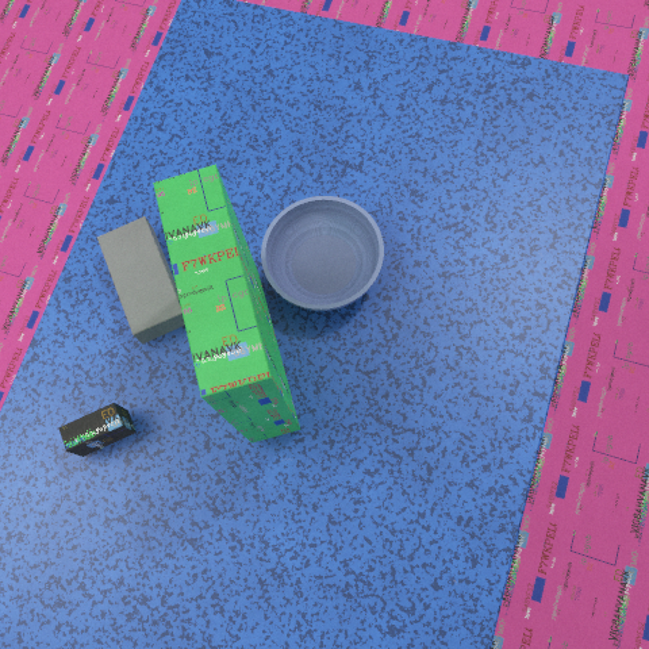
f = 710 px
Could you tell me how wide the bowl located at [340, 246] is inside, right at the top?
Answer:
110 mm
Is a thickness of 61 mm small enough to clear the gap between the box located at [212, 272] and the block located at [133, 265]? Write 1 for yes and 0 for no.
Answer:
0
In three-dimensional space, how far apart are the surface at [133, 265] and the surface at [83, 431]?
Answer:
174 mm
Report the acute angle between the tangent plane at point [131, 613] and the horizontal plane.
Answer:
0 deg
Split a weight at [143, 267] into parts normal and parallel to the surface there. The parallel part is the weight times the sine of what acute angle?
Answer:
0 deg
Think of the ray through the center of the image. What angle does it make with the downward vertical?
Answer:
18 deg
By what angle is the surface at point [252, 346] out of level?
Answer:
0 deg
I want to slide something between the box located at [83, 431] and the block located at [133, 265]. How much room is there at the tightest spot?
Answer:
69 mm
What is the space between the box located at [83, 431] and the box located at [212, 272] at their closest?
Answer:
109 mm
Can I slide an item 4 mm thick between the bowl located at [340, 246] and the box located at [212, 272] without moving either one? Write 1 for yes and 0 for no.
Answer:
1
